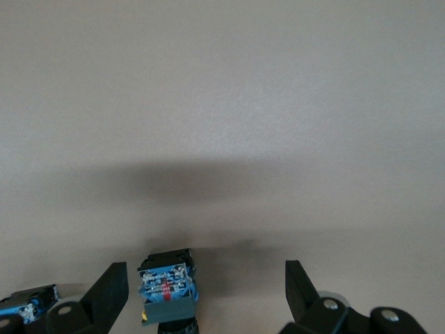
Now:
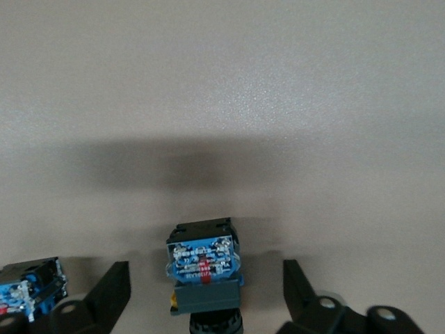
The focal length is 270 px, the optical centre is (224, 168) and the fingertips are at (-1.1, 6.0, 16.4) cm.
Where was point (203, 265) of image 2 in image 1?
[164, 286]
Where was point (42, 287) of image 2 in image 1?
[43, 308]
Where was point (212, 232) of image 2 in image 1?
[172, 261]
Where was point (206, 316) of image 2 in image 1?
[169, 325]
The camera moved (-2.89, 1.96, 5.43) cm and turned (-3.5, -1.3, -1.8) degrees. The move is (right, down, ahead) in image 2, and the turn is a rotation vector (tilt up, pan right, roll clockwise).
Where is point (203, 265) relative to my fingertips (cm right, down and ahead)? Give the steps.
Match in image 1: (164, 286)
Lens distortion: small
With the camera's turn undone = (164, 286) rotated by (3.5, 1.3, 1.8) degrees = (168, 265)
Parallax in x = 168 - 203 = -35 px
Pixels from centre = 168 - 224 = -56 px
Depth = (focal length · move right - pixels from centre · move ahead) / parallax = (270 · (-2.89) - (-56) · 5.43) / (-35) = (-780.3 - (-304.08)) / (-35) = -476.22 / (-35) = 13.6 cm
Right of the camera = (x - centre x) · depth / focal length = (203 - 224) · 13.6 / 270 = -1.1 cm
Down from the camera = (y - centre y) · depth / focal length = (265 - 168) · 13.6 / 270 = 4.9 cm
From the fingertips = (right, down, depth) - fingertips = (-1.1, 4.9, 13.6) - (-1.1, 6.0, 16.4) = (0.0, -1.1, -2.8) cm
Would the fingertips close on that exact spot? maybe
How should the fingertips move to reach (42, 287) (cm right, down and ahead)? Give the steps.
Match in image 1: (43, 308)
Lens distortion: small, but the shift is too small to rely on once the turn is undone
Depth ≈ 15.1 cm
Right of the camera = (x - centre x) · depth / focal length = (42 - 224) · 15.1 / 270 = -10.2 cm
Down from the camera = (y - centre y) · depth / focal length = (287 - 168) · 15.1 / 270 = 6.7 cm
From the fingertips = (right, down, depth) - fingertips = (-10.2, 6.7, 15.1) - (-1.1, 6.0, 16.4) = (-9.1, 0.7, -1.3) cm
Would the fingertips close on that exact spot? no
